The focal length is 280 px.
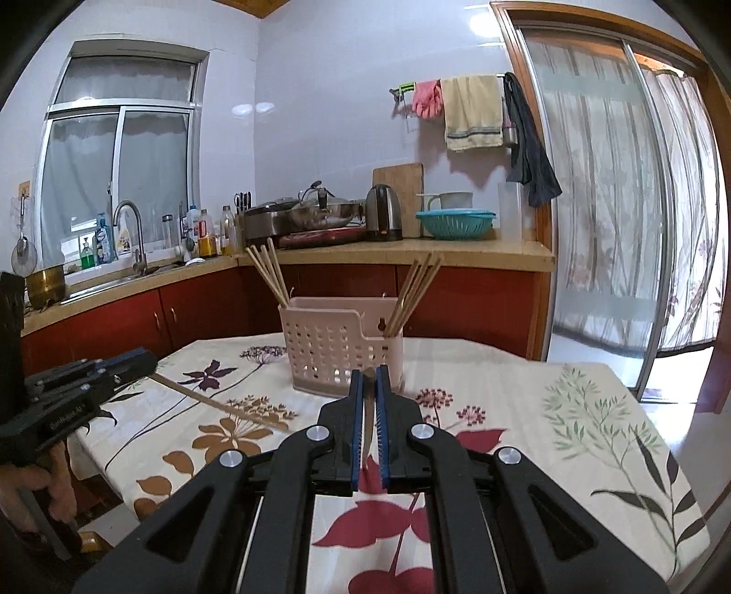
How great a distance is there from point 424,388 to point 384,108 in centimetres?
131.7

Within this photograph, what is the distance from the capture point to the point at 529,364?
452 millimetres

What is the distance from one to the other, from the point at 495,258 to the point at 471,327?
0.19m

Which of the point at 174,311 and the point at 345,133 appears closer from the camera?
the point at 174,311

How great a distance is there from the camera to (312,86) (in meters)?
1.27

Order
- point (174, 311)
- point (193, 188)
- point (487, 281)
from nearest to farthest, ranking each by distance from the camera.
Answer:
point (487, 281)
point (174, 311)
point (193, 188)

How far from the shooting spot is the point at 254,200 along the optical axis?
171.9 cm

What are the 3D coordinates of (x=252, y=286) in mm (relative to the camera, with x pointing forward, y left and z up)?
(1077, 473, 87)

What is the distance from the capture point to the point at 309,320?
15.53 inches

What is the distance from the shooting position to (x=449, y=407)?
1.232 ft

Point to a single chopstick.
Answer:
(219, 405)

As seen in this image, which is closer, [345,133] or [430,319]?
[430,319]

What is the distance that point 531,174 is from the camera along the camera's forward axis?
32.93 inches

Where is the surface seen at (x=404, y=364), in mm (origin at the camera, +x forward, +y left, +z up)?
(512, -67, -105)

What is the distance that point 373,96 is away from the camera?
3.705 feet

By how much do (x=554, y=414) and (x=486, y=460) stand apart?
1.163 ft

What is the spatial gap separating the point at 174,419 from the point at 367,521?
1.120 ft

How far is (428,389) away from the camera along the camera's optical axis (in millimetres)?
428
